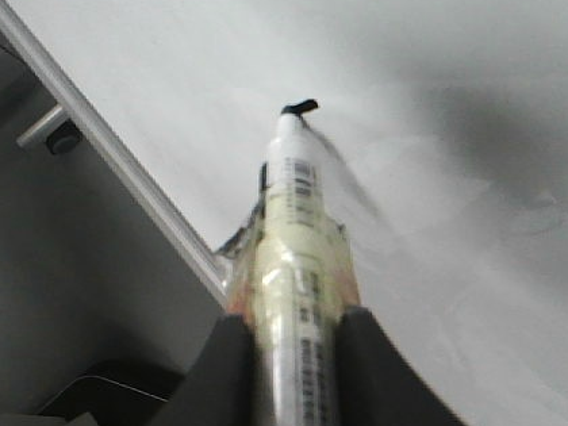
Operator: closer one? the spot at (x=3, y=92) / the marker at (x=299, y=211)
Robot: the marker at (x=299, y=211)
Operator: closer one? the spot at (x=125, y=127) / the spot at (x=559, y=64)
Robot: the spot at (x=559, y=64)
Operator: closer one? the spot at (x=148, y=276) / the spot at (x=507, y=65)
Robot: the spot at (x=507, y=65)
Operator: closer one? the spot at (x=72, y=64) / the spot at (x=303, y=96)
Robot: the spot at (x=303, y=96)
